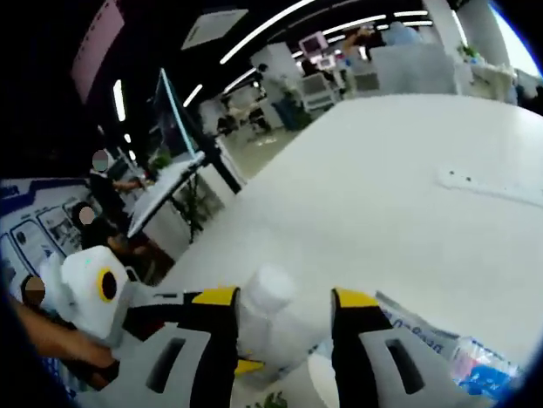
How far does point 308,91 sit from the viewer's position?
2321 mm

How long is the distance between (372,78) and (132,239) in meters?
2.157

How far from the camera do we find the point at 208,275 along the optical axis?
30.7 cm

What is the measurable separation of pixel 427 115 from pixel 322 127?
35.6 centimetres

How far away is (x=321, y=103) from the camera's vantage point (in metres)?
2.351

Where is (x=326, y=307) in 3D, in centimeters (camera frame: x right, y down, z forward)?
(5.8, 11.2, 17.1)

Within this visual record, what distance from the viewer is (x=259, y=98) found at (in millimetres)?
4461

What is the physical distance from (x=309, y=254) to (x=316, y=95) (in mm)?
2699

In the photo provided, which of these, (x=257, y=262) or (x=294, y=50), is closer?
(x=257, y=262)

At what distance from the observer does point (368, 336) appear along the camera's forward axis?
0.168 feet

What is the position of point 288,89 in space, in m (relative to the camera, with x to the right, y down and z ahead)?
(0.256, -1.977, 2.731)

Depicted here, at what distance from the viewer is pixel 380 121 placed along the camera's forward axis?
0.423m

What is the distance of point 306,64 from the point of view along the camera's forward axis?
2.178 metres

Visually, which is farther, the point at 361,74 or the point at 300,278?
the point at 361,74

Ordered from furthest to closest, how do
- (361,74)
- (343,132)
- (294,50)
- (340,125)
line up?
(294,50) > (361,74) > (340,125) > (343,132)

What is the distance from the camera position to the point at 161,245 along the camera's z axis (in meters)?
1.504

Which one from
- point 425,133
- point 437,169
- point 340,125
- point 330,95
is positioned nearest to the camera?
point 437,169

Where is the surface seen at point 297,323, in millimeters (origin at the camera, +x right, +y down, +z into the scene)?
(27, 133, 172)

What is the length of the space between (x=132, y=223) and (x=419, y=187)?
1.994ft

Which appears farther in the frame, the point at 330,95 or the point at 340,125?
the point at 330,95

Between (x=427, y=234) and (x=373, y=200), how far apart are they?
0.103 meters

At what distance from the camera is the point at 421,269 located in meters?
0.138

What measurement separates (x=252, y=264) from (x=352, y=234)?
0.157 metres
